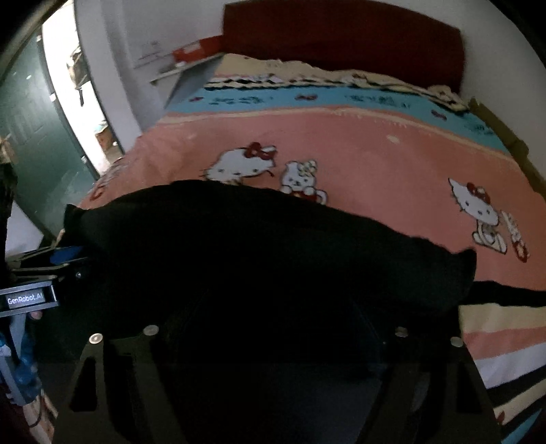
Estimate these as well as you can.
the point at [187, 143] camera range: 487 mm
estimated depth of the point at [308, 147]: 432 mm
viewer distance to the point at [295, 78]: 781 mm
real distance the point at [308, 147] to the point at [187, 143]: 315 mm
distance from camera to the point at [400, 131]: 475 mm
closer to camera (the point at [219, 148] vs the point at [141, 78]): the point at [219, 148]
the point at [400, 131]–the point at [219, 148] distance: 495 mm
